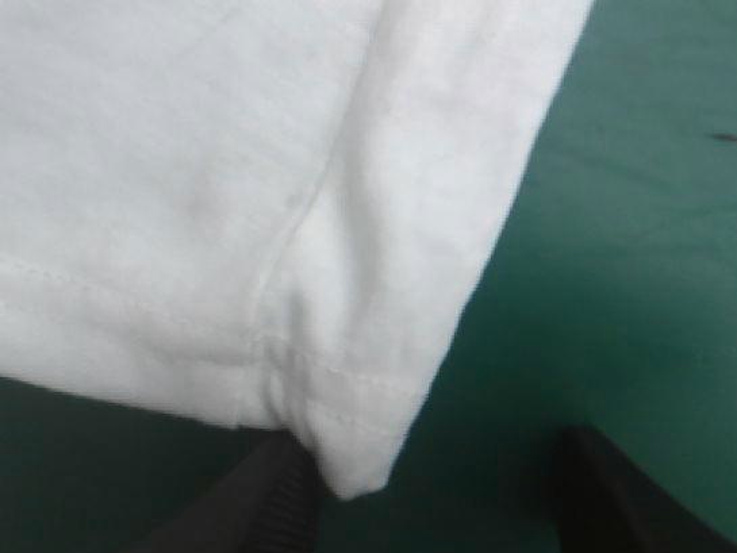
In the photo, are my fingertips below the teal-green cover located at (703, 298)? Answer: yes
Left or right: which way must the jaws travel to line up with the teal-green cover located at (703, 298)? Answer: right
